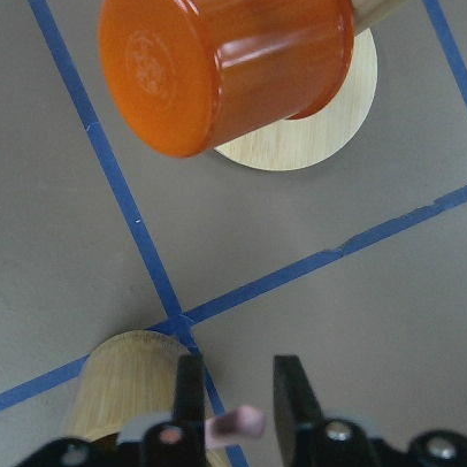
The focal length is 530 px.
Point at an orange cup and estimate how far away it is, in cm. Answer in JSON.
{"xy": [226, 43], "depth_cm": 16.8}
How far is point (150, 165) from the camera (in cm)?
33.8
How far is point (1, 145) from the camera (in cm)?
32.8
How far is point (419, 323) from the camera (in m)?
0.36
